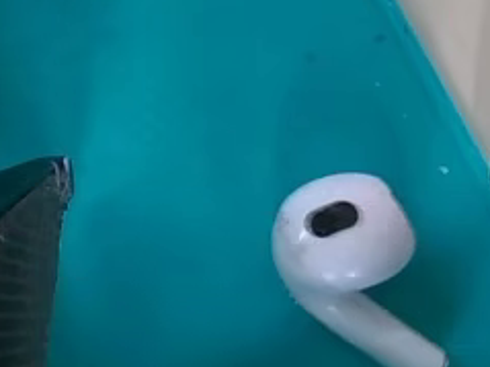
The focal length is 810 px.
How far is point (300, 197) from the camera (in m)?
0.121
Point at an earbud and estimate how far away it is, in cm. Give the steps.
Location: (343, 247)
Endpoints: (324, 176), (374, 360)
Size in the image = sqrt((374 - 324)^2 + (360 - 176)^2) = 191 px
True size ≈ 2.8 cm
Depth = focal length * true size / size in the image = 810 * 2.8 / 191 = 11.9 cm
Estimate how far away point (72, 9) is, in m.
0.125
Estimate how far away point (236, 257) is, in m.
0.125
